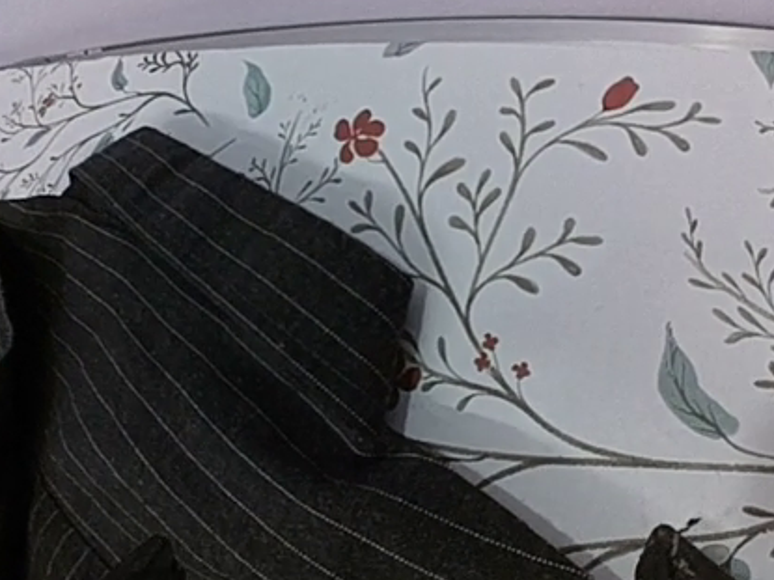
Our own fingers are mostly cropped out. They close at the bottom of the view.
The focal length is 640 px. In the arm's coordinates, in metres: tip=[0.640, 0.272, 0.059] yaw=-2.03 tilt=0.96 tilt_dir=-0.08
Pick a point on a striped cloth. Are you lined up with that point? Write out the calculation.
Striped cloth: at (183, 359)
Going straight down, the gripper lands at: (491, 553)
Error right in the image ~ -0.087 m
Error up in the image ~ 0.053 m
Image right, in the arm's axes = (cos(yaw), sin(yaw)) = (cos(-2.03), sin(-2.03)) = (-0.443, -0.896)
Image up, in the arm's axes = (-sin(yaw), cos(yaw)) = (0.896, -0.443)
Move = error right * image right + error up * image up = -0.087 * (-0.443, -0.896) + 0.053 * (0.896, -0.443) = (0.086, 0.054) m
Target = tip + move = (0.640, 0.272) + (0.086, 0.054) = (0.726, 0.326) m
Distance to move = sqrt(0.086**2 + 0.054**2) = 0.102 m
Lined up (within 0.02 m)? 0.102 >= 0.02, so no
